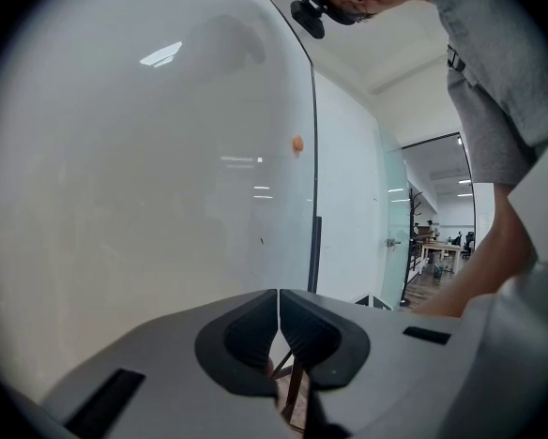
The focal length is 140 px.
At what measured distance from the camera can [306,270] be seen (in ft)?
1.067

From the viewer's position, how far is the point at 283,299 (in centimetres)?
9.2

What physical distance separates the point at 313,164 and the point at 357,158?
38.35 inches

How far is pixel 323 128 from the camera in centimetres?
84.2

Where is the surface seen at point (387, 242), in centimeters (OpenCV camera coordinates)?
(112.9, 23.2, 116.5)

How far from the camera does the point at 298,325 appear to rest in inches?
2.95

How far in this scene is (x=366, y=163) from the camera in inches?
42.15

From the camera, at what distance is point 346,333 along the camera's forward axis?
48mm

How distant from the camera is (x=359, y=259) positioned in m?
0.956

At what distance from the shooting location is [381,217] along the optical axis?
1.149 m

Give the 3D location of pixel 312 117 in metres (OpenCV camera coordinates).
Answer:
(0.101, -0.281, 0.331)

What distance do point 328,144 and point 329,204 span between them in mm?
419

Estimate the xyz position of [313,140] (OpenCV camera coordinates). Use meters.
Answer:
(0.103, -0.211, 0.336)

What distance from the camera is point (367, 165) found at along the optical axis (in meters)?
1.077

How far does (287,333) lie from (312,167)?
0.332 metres
